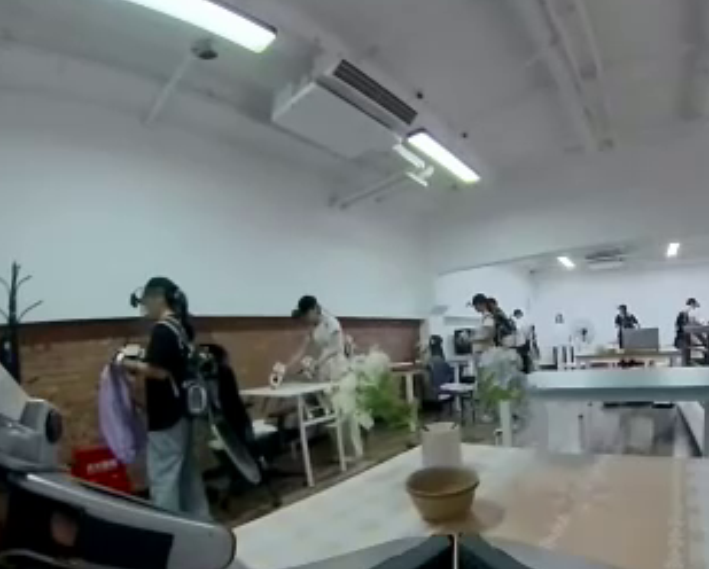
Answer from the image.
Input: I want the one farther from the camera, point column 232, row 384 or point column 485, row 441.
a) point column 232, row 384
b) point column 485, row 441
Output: b
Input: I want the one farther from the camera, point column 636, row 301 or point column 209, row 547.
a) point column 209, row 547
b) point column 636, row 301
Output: b
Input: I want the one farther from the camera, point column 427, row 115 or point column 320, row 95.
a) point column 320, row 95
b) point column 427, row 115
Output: b
